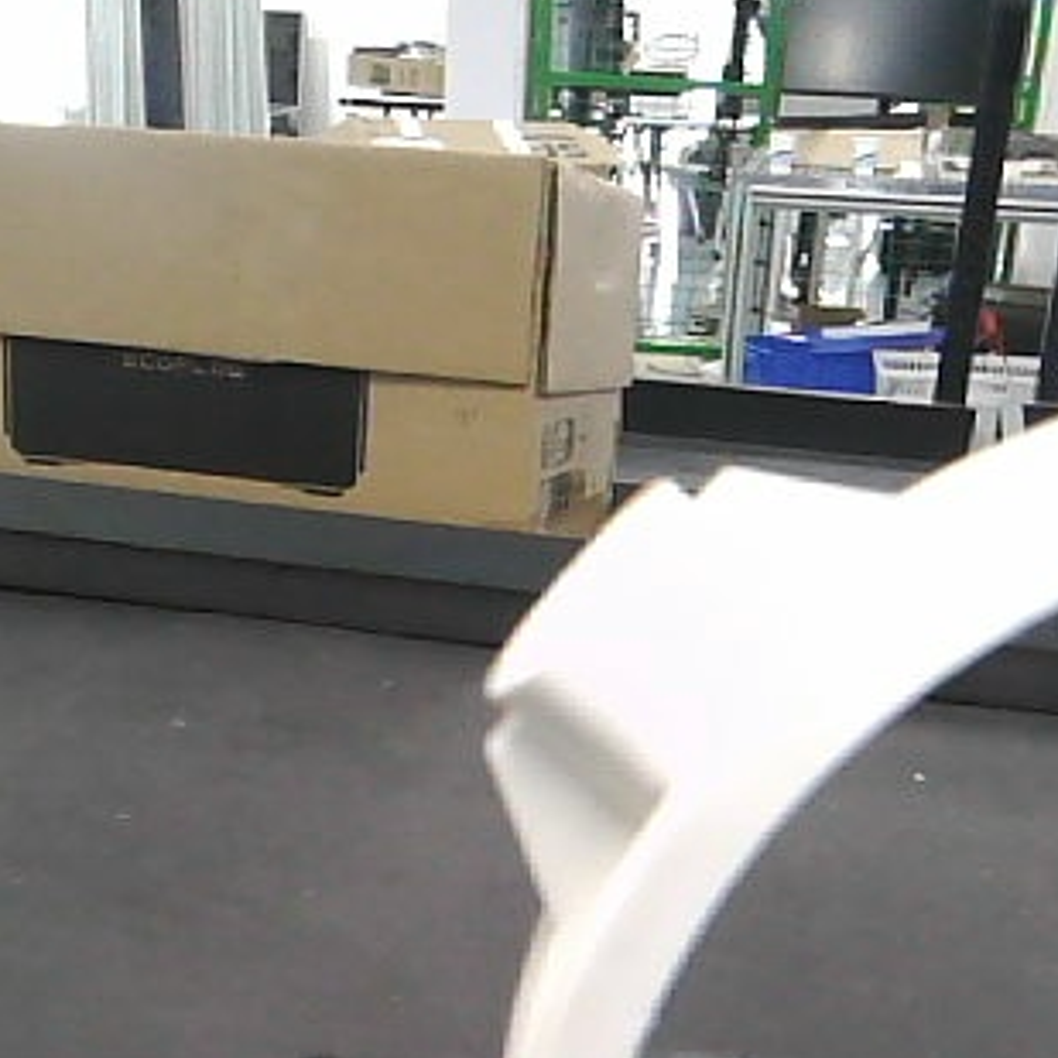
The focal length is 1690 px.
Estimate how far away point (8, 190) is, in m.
1.03
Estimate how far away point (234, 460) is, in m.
1.05
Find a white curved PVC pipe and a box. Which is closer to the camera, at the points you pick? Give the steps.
White curved PVC pipe: at (751, 624), depth ≈ 9.4 cm
Box: at (361, 330), depth ≈ 100.2 cm
Comparison: 9.4 < 100.2
Closer to the camera: white curved PVC pipe
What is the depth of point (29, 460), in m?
1.08
